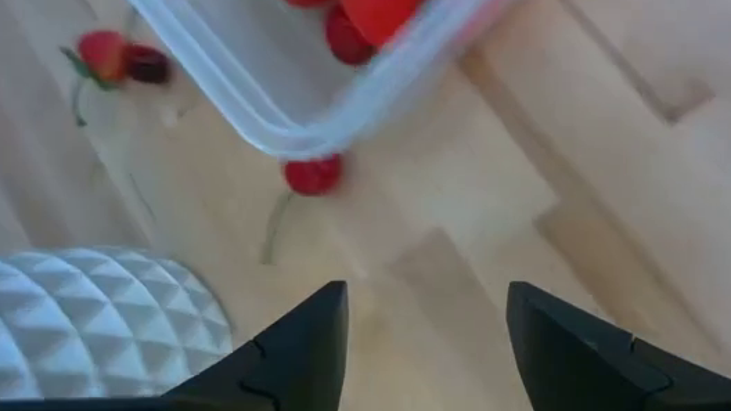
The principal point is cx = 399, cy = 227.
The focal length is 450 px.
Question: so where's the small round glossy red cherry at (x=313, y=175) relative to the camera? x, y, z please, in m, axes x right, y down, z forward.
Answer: -0.034, -0.020, 0.183

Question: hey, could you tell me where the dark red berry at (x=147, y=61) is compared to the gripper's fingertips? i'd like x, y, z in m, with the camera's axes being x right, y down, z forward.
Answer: -0.134, -0.098, 0.111

